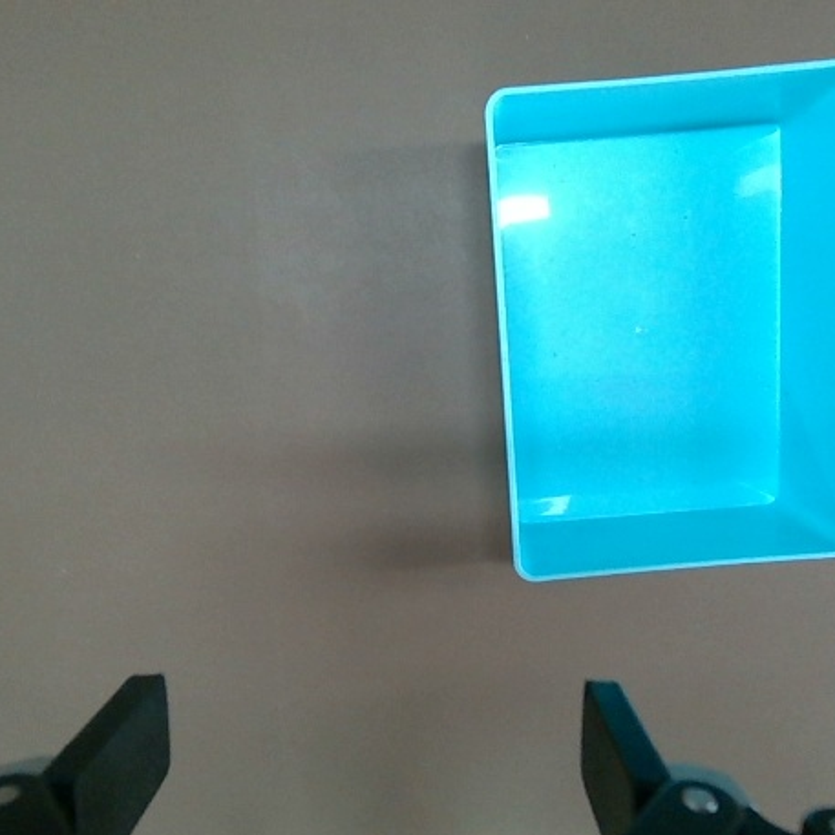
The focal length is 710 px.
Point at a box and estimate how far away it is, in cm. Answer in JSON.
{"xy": [826, 311], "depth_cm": 49.8}
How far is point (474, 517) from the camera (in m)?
0.577
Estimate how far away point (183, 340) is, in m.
0.555
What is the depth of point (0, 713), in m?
0.612
